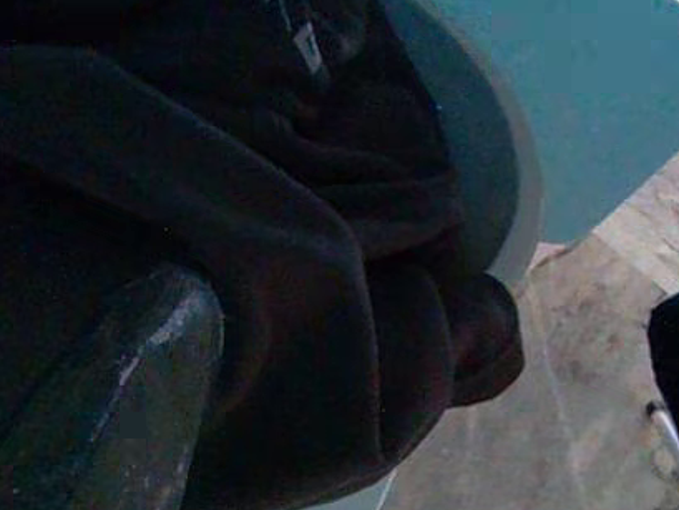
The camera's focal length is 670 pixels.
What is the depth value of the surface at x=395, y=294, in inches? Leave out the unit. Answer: 7.9
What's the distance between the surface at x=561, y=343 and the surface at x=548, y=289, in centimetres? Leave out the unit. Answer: 10.2
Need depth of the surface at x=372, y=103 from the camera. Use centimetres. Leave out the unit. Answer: 25.9
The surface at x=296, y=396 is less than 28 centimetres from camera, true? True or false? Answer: True
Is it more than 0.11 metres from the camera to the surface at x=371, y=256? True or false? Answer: True
